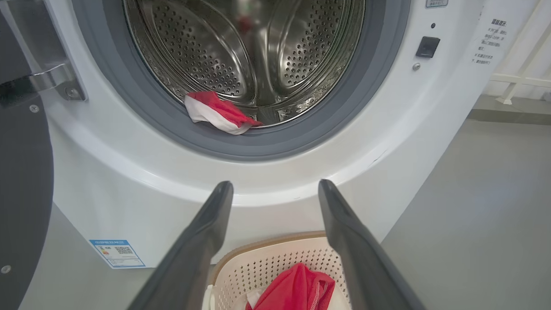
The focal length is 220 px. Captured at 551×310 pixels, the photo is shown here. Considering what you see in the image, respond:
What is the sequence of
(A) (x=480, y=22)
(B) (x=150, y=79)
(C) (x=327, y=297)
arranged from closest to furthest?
(A) (x=480, y=22) < (B) (x=150, y=79) < (C) (x=327, y=297)

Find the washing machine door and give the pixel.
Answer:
(13, 174)

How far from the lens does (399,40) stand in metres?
0.250

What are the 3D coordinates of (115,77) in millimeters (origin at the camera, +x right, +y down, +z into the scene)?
(-177, -86, 242)

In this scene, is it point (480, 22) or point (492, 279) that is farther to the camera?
point (492, 279)

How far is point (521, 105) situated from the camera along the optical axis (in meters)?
1.303

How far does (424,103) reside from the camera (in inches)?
11.43

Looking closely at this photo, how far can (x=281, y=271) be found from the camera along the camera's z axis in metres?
0.455

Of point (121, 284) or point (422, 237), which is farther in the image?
point (422, 237)

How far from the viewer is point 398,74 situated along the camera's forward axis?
0.274 metres

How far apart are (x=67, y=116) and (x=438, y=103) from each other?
45.7 centimetres

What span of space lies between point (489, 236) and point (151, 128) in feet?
2.960

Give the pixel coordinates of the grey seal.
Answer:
[218, 142]

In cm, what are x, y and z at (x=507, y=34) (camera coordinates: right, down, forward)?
(26.0, -13.6, 23.8)

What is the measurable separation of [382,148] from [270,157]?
0.547 feet

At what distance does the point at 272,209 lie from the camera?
0.373m

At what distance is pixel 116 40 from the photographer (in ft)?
0.750

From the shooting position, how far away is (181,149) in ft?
1.007

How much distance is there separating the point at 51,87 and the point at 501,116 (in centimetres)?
188.4
